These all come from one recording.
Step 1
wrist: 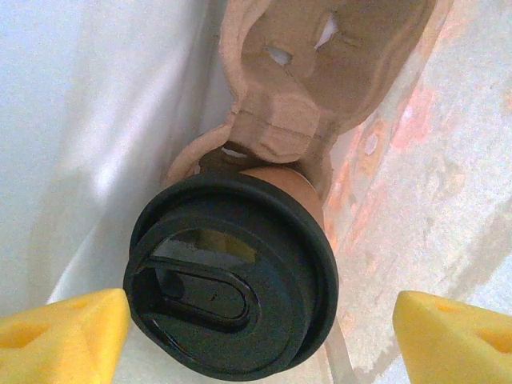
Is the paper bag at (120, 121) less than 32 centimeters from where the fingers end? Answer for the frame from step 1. yes
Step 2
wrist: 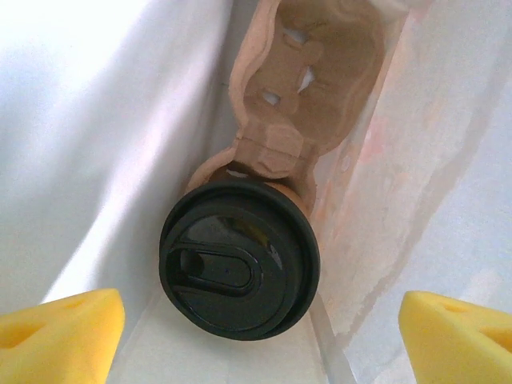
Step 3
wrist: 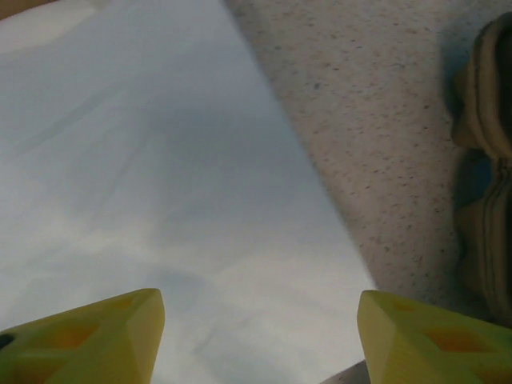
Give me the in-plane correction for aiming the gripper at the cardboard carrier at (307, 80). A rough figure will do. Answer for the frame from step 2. The planar move that aligns the end effector with the cardboard carrier at (307, 80) is 4 centimeters right and 4 centimeters up.
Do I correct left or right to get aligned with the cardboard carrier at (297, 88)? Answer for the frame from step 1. For alignment with the cardboard carrier at (297, 88), the direction of travel is right.
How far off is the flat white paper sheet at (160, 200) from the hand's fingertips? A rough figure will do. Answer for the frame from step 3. The distance from the fingertips to the flat white paper sheet at (160, 200) is 8 centimeters.
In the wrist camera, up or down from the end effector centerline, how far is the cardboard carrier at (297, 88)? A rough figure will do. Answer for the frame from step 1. In the wrist view, the vertical jog that puts the tool tip in line with the cardboard carrier at (297, 88) is 5 centimeters up.
